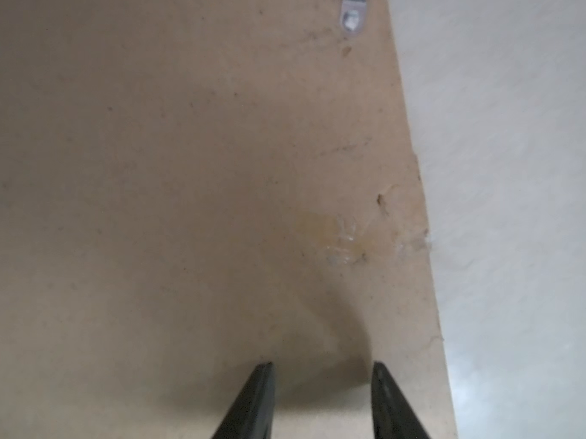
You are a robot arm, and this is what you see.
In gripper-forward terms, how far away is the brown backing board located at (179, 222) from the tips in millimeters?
18 mm.
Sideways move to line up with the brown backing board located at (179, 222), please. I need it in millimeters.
43 mm to the left.
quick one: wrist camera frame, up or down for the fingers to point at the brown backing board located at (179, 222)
Up.
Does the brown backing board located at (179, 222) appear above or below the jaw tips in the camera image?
Above.
